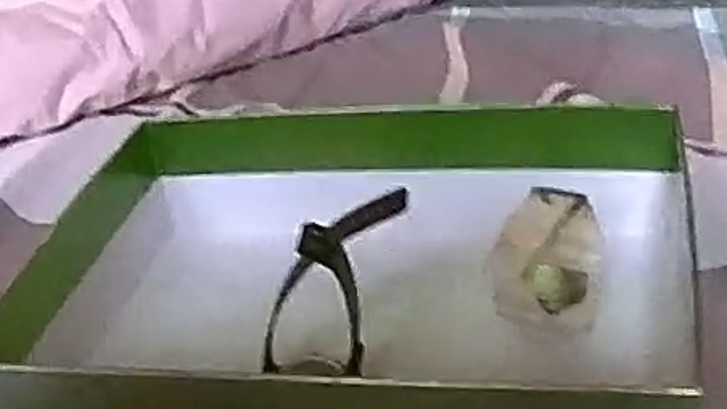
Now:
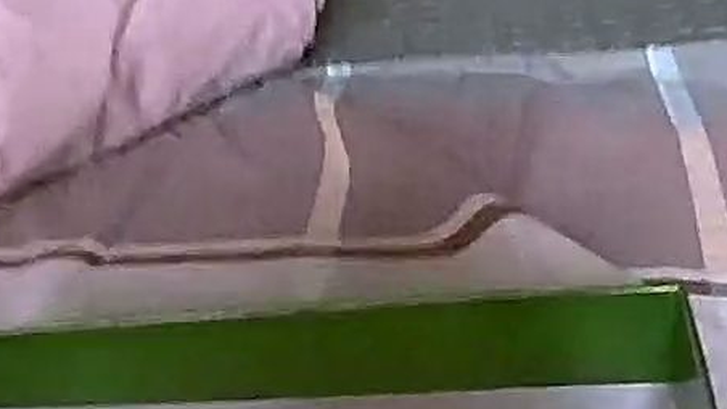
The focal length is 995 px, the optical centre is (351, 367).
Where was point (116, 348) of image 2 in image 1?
[324, 129]
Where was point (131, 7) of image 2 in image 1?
out of view
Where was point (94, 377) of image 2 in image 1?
[305, 150]
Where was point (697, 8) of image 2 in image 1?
out of view
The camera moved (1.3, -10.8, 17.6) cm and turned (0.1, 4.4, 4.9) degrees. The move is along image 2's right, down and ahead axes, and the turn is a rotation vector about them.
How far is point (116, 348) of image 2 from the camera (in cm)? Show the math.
Match in image 1: (324, 129)
Lens distortion: small
Without the rotation = (324, 129) rotated by (-0.1, -4.4, -4.9) degrees = (227, 136)
Disparity in y = 136 − 348 = -212 px
Pixels from centre = 136 − 367 = -231 px
Depth = (focal length × move down − pixels from centre × move ahead) / disparity = (995 × (-10.8) − (-231) × 17.6) / (-212) = (-10746 − (-4065.6)) / (-212) = -6680.4 / (-212) = 31.5 cm
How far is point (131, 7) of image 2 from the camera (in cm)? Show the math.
Match in image 1: out of view, so can't triangulate
Depth ≈ 52.9 cm
